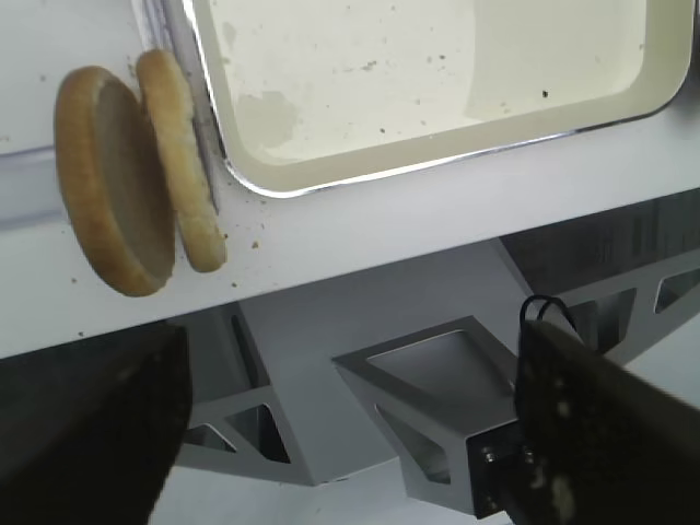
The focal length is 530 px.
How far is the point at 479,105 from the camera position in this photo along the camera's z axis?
0.29 m

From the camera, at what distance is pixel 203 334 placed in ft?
1.89

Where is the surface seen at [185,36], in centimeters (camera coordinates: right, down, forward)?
(-7.5, -9.0, 24.3)

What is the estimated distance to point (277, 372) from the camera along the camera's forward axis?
1.783 ft

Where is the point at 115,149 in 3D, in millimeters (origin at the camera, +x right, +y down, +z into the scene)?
(-82, -30, 186)

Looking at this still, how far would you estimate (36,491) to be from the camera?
6.5cm

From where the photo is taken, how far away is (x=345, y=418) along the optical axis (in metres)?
0.49

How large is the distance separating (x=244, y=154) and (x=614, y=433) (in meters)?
0.22

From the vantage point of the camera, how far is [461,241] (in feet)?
1.05

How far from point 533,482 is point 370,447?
0.540 ft

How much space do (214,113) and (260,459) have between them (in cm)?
28.1

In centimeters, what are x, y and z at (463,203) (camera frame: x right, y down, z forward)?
(6.5, -1.9, 31.2)

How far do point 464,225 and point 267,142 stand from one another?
127 millimetres

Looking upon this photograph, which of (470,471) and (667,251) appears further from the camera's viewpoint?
(667,251)

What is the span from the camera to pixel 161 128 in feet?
0.58

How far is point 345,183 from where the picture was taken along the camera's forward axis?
0.26 metres

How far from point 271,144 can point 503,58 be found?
131 mm

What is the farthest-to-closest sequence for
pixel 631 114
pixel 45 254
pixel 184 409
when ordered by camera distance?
pixel 631 114 → pixel 45 254 → pixel 184 409

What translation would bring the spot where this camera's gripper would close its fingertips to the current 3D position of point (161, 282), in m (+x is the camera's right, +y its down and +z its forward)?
(-0.073, -0.010, 0.084)

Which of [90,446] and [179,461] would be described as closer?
[90,446]

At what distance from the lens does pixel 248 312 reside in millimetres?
616

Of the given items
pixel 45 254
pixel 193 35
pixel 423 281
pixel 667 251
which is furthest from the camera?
pixel 423 281

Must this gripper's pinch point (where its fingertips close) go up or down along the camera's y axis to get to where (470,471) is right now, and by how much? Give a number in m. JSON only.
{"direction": "down", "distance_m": 0.122}

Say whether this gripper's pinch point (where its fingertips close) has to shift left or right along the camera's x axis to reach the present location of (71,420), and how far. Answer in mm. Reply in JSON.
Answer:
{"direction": "left", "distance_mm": 41}

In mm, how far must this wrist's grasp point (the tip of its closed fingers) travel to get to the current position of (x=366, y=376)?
370

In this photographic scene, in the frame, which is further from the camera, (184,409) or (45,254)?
(45,254)

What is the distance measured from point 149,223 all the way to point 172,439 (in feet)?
0.37
